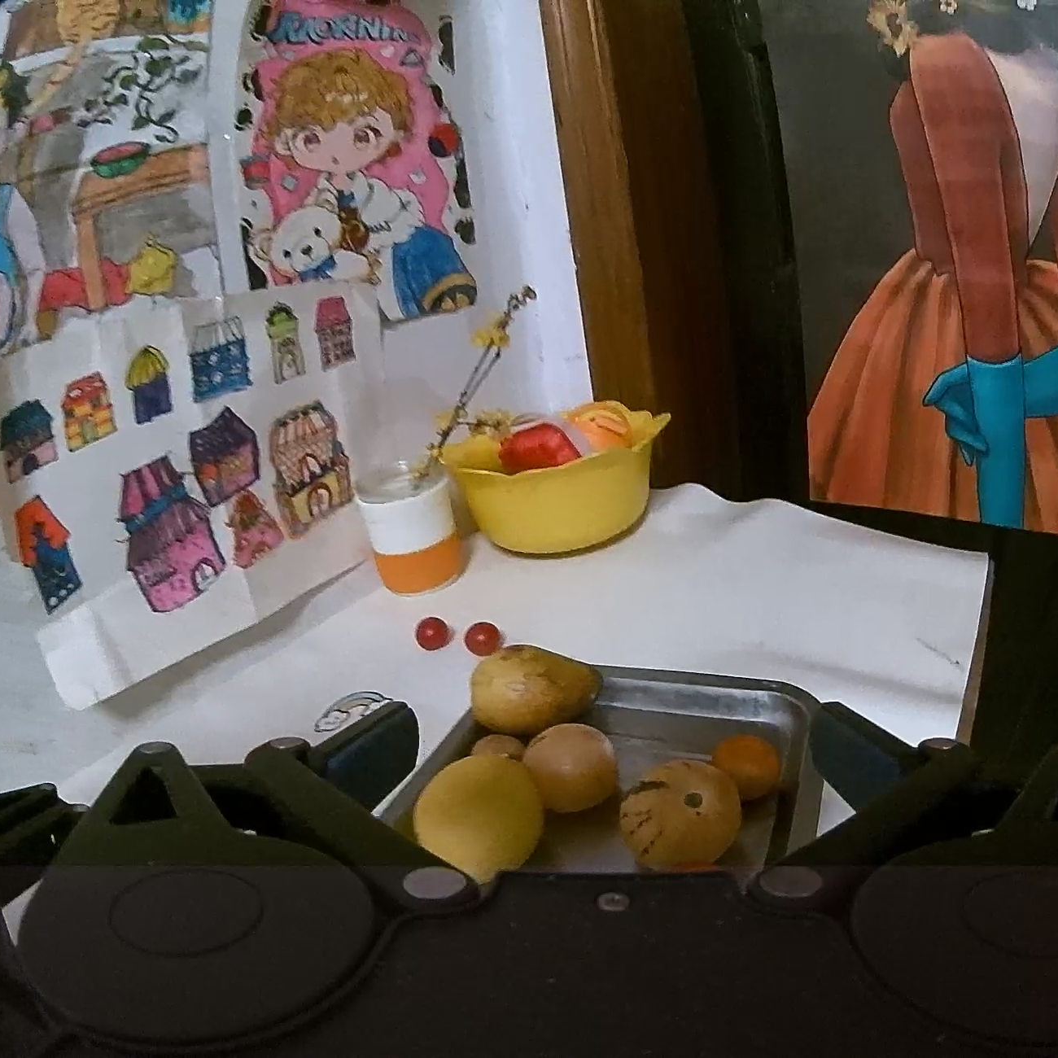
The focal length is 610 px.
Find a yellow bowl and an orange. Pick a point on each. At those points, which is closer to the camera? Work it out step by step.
Yellow bowl: at (577, 504), depth: about 50.8 cm
Orange: at (745, 758), depth: about 27.3 cm
Comparison: 27.3 < 50.8
Answer: orange
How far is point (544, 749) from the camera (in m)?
0.282
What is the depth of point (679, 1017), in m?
0.038
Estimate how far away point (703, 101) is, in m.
0.623
